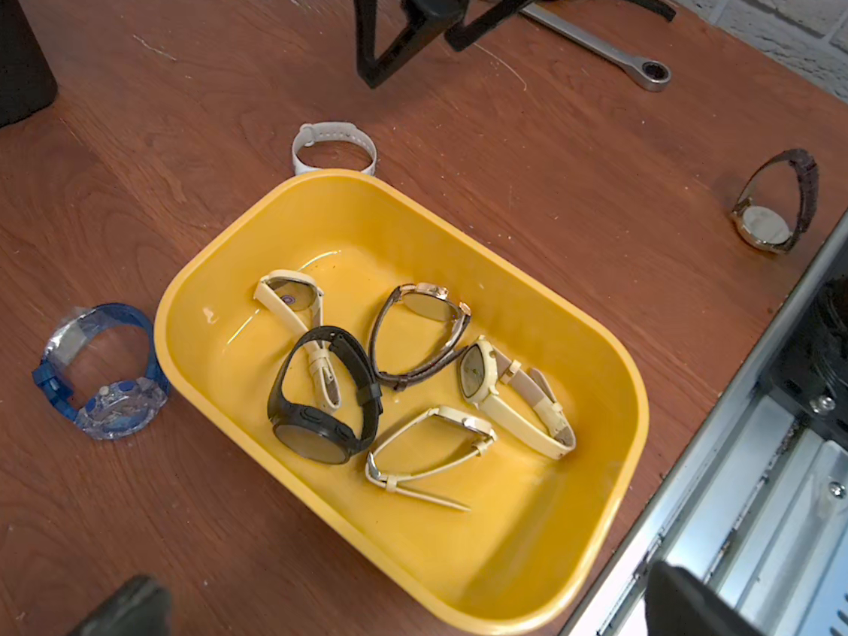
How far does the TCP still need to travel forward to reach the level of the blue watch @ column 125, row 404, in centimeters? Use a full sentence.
The along-axis distance from the fingertips to the blue watch @ column 125, row 404 works out to 16 centimeters.
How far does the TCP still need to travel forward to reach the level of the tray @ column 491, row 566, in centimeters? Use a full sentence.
The along-axis distance from the fingertips to the tray @ column 491, row 566 works out to 12 centimeters.
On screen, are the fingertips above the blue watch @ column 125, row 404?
No.
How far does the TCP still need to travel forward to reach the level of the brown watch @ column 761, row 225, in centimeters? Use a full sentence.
The along-axis distance from the fingertips to the brown watch @ column 761, row 225 works out to 32 centimeters.
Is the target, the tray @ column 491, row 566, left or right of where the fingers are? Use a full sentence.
For alignment with the tray @ column 491, row 566, the direction of travel is right.
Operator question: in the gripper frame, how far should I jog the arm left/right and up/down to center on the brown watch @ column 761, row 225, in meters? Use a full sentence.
Aligning the claw with the brown watch @ column 761, row 225 in the gripper's own frame takes 0.28 meters to the right and 0.05 meters down.
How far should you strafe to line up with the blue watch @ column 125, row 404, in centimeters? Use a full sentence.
Lining my fingers up with the blue watch @ column 125, row 404 takes a sideways move of 16 centimeters to the left.
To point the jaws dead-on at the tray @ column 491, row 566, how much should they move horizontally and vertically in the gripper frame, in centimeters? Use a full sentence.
Aligning the claw with the tray @ column 491, row 566 in the tool frame takes 4 centimeters to the right and 15 centimeters down.
